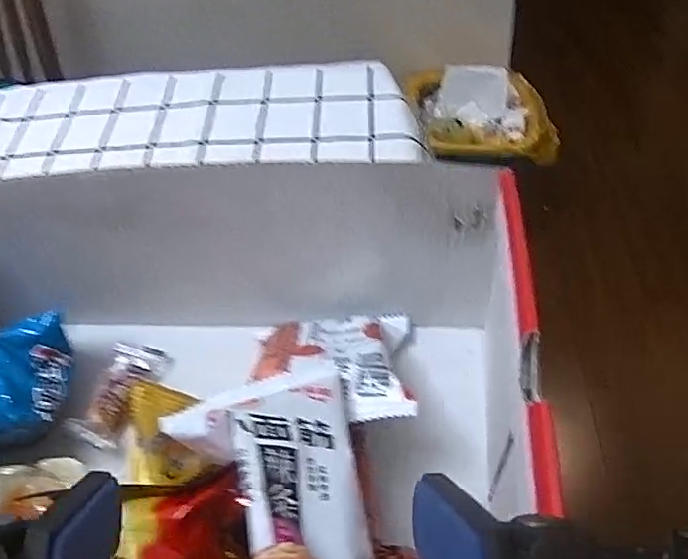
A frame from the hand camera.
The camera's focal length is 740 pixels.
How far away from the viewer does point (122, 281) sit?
37.4 centimeters
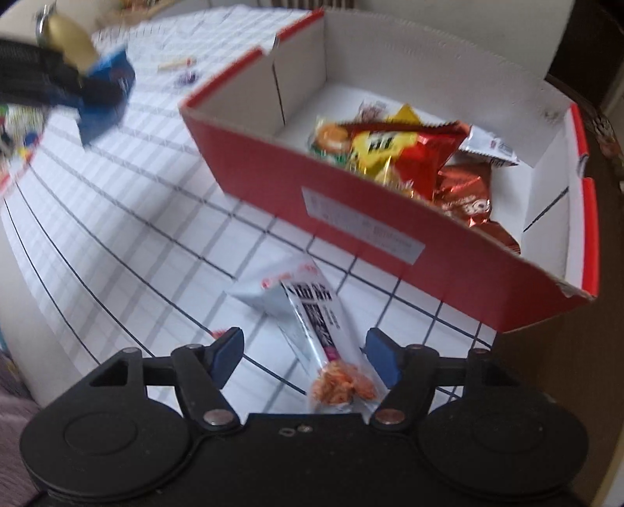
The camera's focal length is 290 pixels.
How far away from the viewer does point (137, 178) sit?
29.5 centimeters
